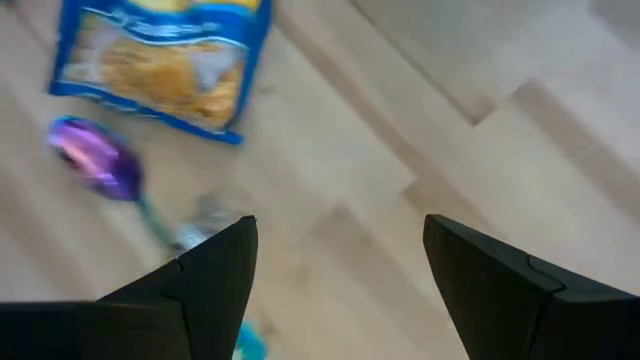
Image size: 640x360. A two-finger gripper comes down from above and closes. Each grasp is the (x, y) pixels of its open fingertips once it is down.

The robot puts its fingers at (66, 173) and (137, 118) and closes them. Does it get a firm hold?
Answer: Yes

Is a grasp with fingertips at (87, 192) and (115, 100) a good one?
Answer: No

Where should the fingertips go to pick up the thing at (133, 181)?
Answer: [[56, 164], [162, 150]]

